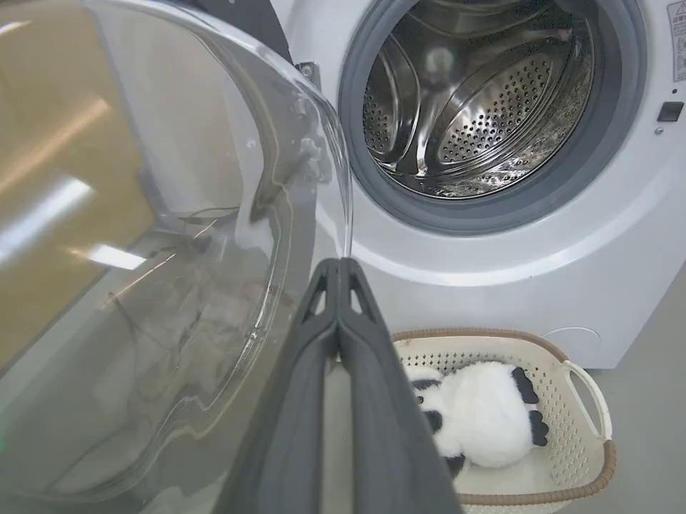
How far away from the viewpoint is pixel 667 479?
0.500 meters

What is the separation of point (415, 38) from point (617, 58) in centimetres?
42.0

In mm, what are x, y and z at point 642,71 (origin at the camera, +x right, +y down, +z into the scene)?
(317, -197, 346)

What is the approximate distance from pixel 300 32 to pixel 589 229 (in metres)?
0.446

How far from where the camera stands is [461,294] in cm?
54.1

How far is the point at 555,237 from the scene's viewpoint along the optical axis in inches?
19.00

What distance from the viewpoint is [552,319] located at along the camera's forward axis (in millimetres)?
555

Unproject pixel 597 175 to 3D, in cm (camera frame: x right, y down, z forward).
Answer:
(32.1, -10.3, 42.7)

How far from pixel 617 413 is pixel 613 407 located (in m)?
0.011

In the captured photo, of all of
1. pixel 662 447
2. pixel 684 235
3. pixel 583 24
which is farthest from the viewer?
pixel 662 447

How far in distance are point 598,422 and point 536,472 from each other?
11.4cm

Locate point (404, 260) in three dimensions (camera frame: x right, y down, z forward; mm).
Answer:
(94, 5, 533)

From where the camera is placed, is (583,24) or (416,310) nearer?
(583,24)

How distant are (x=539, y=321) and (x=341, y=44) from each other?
0.499 m

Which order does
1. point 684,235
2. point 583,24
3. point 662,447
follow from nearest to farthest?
1. point 583,24
2. point 684,235
3. point 662,447

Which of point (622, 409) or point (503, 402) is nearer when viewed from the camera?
point (503, 402)

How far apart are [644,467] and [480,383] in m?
0.297

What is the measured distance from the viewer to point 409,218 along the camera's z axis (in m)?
0.493

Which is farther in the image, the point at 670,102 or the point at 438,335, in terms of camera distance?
the point at 438,335

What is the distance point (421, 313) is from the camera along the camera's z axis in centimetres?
57.3

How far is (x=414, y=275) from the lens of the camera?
21.10 inches

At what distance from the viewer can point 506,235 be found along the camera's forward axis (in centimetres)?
49.1

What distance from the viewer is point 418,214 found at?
48.9cm
